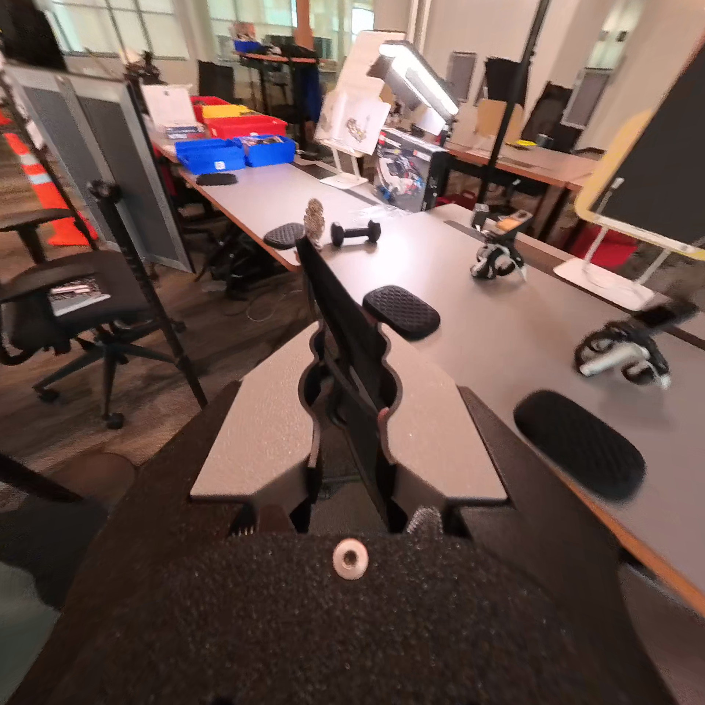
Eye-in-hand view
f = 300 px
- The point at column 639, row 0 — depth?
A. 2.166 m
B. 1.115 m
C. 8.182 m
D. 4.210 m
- D. 4.210 m
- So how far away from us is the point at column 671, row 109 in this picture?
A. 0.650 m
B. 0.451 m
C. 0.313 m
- A. 0.650 m
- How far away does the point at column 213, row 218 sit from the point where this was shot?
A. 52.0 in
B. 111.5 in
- B. 111.5 in
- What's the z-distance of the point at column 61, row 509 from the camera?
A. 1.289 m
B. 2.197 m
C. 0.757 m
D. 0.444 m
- D. 0.444 m
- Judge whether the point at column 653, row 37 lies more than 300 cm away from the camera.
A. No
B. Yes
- B. Yes
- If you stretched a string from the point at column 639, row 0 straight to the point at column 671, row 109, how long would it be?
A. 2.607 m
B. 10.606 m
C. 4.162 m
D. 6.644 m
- D. 6.644 m
